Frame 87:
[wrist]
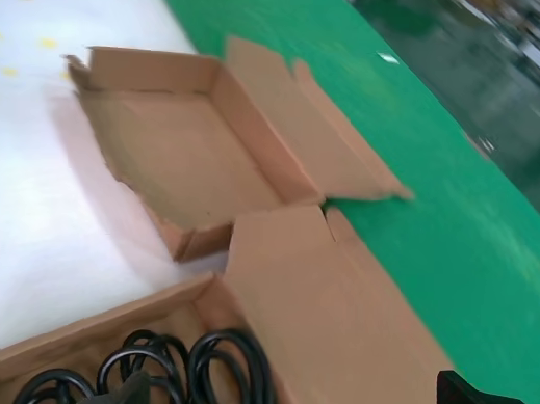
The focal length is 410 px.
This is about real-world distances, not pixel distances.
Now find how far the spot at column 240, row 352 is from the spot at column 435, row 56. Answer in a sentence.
I'd say 393.6cm.
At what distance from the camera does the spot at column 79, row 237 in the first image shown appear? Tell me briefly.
Estimated at 35.4cm.
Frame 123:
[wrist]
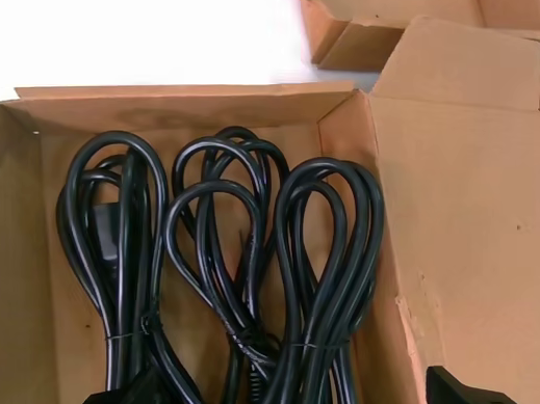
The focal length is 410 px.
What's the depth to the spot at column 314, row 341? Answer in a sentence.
It's about 19.2cm away.
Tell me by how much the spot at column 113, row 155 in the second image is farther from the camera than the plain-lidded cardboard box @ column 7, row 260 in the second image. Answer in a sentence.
The spot at column 113, row 155 in the second image sits 5.1cm further back.
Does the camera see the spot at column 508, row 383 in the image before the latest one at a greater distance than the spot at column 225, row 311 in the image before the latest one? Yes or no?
Yes.
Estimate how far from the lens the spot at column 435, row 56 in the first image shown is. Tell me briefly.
Looks like 365.3cm.
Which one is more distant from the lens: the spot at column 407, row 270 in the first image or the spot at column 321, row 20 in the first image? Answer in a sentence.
I'd go with the spot at column 321, row 20 in the first image.
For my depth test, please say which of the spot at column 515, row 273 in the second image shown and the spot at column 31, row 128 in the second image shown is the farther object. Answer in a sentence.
The farther one is the spot at column 515, row 273 in the second image shown.
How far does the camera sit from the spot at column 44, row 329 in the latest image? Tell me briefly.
19.9cm, roughly.
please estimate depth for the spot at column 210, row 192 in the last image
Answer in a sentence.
I'd say 21.2cm.
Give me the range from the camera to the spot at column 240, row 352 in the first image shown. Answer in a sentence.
I'd estimate 29.0cm.
